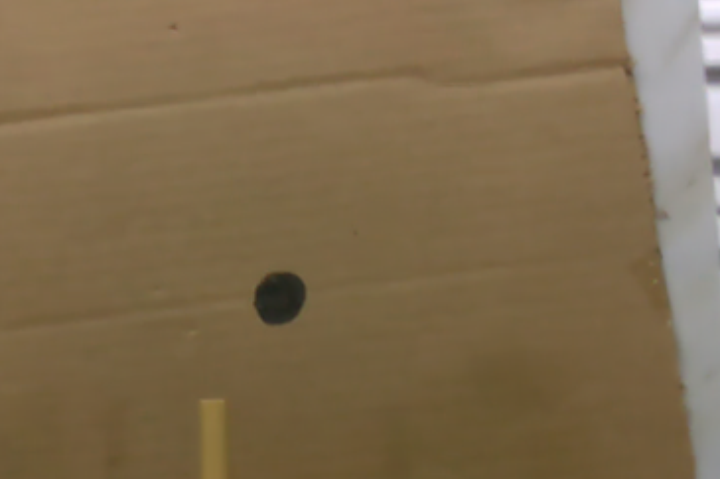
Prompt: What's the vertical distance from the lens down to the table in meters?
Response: The camera is at 0.374 metres.

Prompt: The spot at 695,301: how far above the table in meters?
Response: Its height is 0.000 metres.

